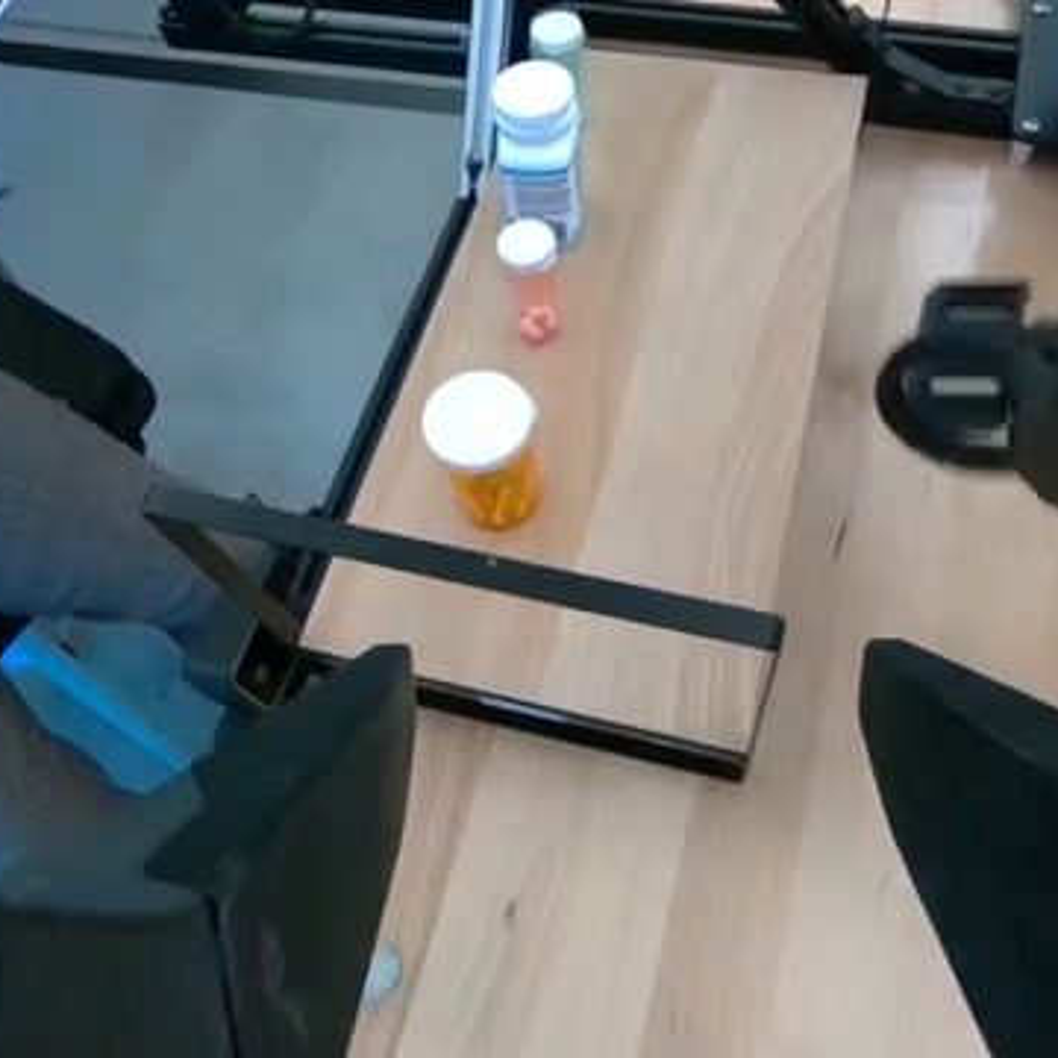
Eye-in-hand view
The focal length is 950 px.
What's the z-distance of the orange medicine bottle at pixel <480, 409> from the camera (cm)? 38.4 cm
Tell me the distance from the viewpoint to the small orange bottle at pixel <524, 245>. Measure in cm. 43.0 cm
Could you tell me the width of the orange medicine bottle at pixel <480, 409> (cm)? 4.0 cm
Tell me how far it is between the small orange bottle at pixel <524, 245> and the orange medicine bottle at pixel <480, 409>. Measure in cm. 9.3 cm
